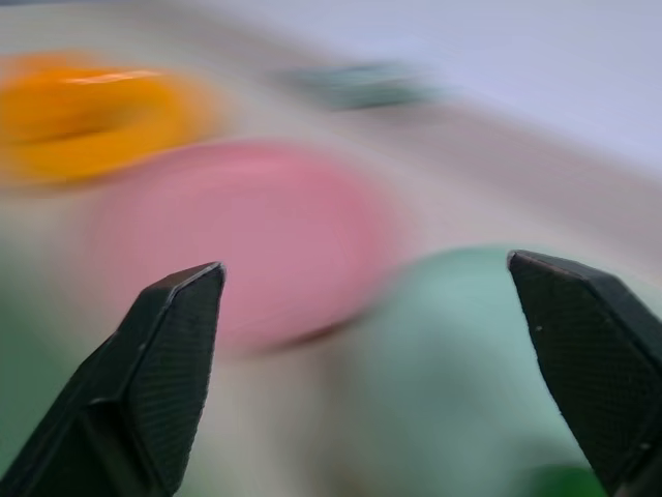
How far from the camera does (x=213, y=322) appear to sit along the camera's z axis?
0.09 m

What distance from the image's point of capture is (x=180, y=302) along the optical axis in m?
0.07

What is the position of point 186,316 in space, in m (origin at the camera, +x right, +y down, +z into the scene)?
(-0.026, 0.013, 0.077)

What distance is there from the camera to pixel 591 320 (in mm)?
70

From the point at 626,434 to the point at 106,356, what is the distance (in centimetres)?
8.2

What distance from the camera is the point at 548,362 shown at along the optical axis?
8.4 cm

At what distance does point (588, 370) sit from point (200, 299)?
0.07m

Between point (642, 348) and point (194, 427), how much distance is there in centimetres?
7.8

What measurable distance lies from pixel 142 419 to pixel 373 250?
218 millimetres

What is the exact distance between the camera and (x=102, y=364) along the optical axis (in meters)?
0.06

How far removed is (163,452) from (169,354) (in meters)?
0.02

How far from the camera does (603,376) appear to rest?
0.07 m

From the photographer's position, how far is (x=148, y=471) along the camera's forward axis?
6.3 centimetres

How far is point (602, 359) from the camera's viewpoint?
0.222 feet

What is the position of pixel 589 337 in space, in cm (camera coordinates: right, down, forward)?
(4.6, 1.6, 7.1)

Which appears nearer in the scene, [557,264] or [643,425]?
[643,425]

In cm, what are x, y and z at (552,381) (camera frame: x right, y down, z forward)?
(4.6, 2.7, 8.3)

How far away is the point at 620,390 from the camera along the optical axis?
64 millimetres
